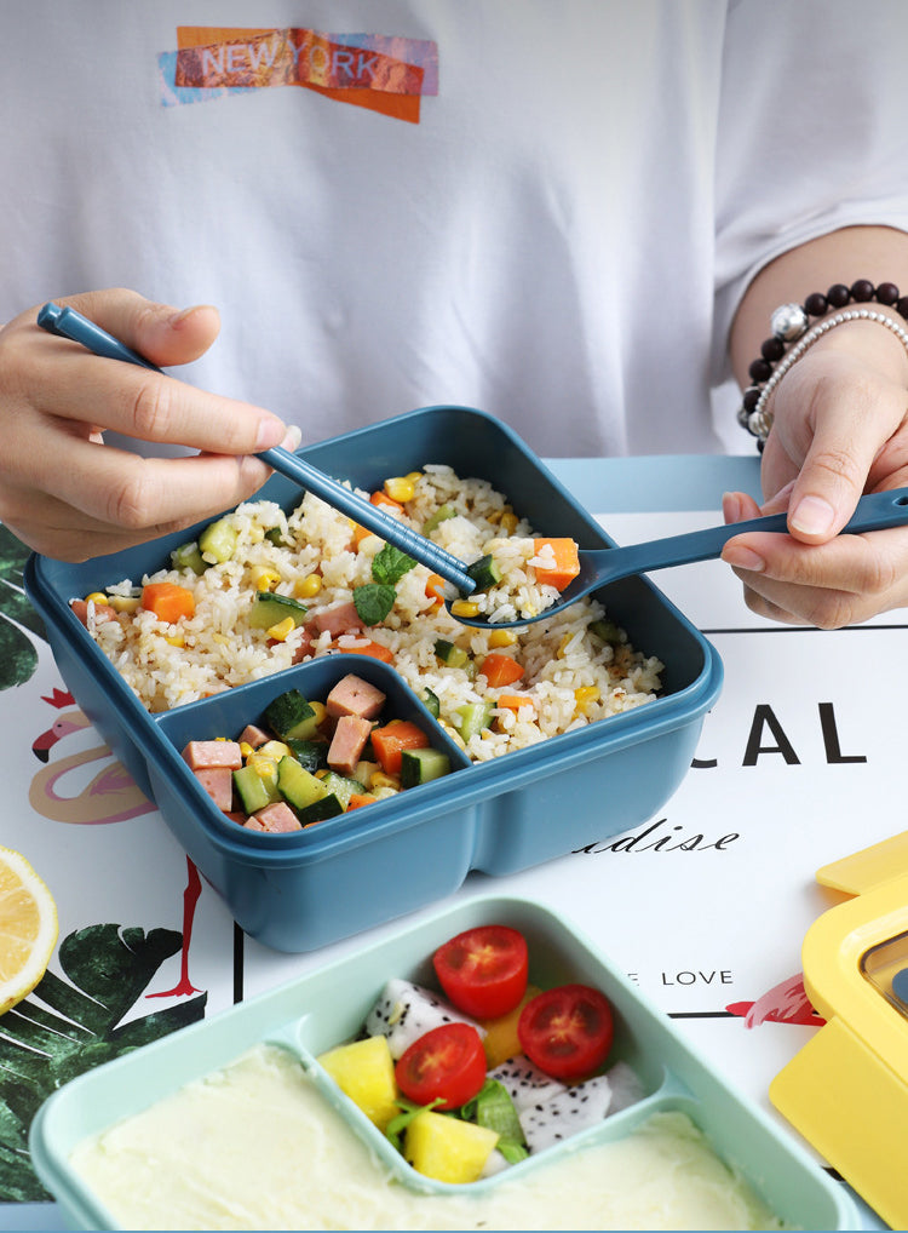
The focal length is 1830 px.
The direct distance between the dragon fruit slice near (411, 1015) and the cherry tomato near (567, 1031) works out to 0.047 m.
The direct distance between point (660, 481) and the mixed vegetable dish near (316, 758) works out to 0.278 m.
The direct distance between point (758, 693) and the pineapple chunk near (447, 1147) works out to 0.279 m.
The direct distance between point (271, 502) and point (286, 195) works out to 0.184 m.
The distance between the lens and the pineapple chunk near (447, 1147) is 0.513 m.
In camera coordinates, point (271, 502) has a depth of 0.758 m.
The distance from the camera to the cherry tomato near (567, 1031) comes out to 0.543 m.
